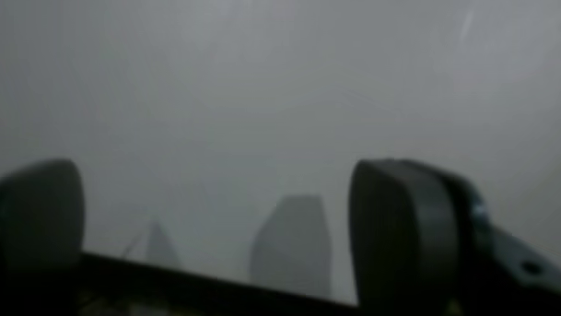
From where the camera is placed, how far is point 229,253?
14.5 cm

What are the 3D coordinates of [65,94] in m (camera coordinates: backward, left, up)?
(-0.149, 0.065, 0.019)

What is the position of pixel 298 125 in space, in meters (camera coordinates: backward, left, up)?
(-0.147, -0.004, 0.009)

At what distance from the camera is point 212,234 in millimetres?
146

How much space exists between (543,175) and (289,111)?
0.234 feet

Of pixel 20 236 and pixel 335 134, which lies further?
pixel 335 134

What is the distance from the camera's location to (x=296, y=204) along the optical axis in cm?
14.6

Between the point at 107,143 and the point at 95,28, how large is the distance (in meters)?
0.034

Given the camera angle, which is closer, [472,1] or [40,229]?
[40,229]

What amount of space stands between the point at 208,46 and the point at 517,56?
8.5 cm

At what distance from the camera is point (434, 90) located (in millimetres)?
147

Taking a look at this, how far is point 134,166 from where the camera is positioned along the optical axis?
14.8 cm

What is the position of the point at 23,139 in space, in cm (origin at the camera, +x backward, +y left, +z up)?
(-14.9, 7.9, 0.6)

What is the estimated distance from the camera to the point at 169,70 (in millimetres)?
149

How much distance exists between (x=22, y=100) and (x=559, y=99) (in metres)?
0.154

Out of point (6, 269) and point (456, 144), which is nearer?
point (6, 269)

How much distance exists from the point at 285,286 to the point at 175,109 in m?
0.061

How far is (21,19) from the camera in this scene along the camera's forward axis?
5.92 inches

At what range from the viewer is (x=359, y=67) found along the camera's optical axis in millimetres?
148

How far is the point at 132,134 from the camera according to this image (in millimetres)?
148
